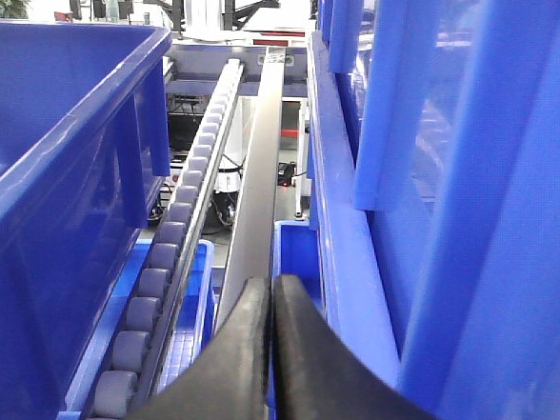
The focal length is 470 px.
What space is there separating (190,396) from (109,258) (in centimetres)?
36.9

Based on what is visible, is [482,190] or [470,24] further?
[470,24]

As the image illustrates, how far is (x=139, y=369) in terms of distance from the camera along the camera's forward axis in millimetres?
318

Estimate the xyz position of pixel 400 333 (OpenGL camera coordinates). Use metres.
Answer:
(0.040, -0.042, -0.161)

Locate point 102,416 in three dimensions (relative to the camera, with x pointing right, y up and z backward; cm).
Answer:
(-12.9, -15.0, -34.7)

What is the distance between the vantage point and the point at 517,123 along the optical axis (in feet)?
0.354

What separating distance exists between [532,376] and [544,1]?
83 millimetres

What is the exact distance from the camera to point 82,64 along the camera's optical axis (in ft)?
1.632

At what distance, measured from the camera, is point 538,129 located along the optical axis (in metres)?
0.107

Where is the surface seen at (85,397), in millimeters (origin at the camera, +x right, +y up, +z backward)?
(-163, -157, -398)

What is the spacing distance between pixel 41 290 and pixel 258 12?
234.7 centimetres

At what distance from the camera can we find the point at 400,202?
188 millimetres

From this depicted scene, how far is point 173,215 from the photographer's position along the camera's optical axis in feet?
1.490

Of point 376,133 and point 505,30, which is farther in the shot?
point 376,133

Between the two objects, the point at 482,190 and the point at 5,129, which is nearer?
the point at 482,190

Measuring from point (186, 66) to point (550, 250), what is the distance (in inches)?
39.17

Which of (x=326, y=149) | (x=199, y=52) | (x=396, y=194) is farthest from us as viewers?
(x=199, y=52)

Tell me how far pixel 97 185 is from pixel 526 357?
31.6 centimetres

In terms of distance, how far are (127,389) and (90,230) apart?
0.393 ft

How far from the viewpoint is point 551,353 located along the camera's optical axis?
10.5cm

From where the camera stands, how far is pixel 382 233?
20.9 cm

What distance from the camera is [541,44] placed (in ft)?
0.336

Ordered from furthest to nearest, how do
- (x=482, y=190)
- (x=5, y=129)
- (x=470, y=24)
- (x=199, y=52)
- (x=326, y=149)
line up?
1. (x=199, y=52)
2. (x=5, y=129)
3. (x=326, y=149)
4. (x=470, y=24)
5. (x=482, y=190)
